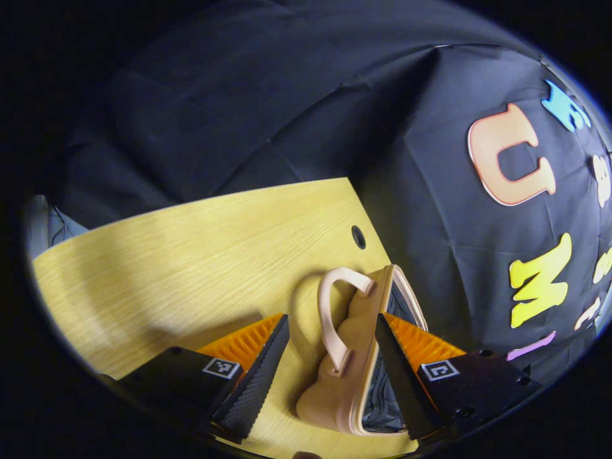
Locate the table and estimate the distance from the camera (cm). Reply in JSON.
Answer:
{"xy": [187, 255], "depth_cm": 10.8}

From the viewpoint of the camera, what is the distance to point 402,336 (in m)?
0.088

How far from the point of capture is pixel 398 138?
0.358 m

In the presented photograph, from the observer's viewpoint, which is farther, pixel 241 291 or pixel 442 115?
pixel 442 115

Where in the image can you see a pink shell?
(340,376)

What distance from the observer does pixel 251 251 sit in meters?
0.152

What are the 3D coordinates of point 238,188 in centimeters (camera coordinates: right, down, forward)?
(-21.0, -14.0, 58.0)

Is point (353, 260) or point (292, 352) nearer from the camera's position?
point (292, 352)

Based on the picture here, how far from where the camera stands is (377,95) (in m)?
0.324

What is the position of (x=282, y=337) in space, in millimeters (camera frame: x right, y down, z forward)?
(-18, 78, 112)

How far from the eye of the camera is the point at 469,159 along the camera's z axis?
30.1 centimetres

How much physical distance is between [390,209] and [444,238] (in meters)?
0.155

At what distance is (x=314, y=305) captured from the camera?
0.188 meters

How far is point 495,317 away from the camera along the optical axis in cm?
36.3

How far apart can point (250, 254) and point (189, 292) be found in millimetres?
61

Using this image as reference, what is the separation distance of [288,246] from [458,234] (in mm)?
411

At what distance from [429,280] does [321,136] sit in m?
0.494

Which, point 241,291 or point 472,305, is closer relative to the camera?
point 241,291

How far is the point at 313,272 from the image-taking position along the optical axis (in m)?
0.209
